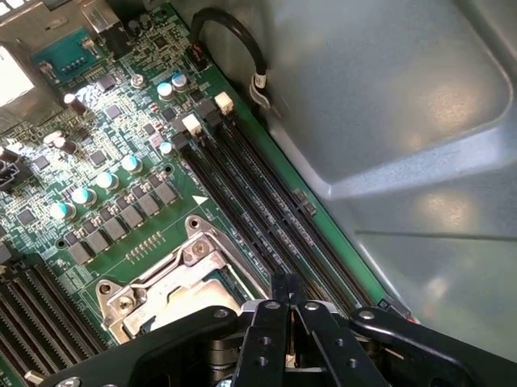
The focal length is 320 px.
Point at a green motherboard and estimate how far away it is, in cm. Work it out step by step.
Pixel: (229, 176)
Opposite edges: (72, 299), (275, 145)
Apparent size = √((275 − 72)² + (299 − 145)²) = 255 px
Actual size ≈ 13.4 cm
Depth = focal length × actual size ÷ apparent size = 320 × 13.4 ÷ 255 = 16.8 cm
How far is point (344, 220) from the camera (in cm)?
16.8
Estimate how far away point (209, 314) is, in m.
0.099
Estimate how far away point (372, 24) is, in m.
0.078
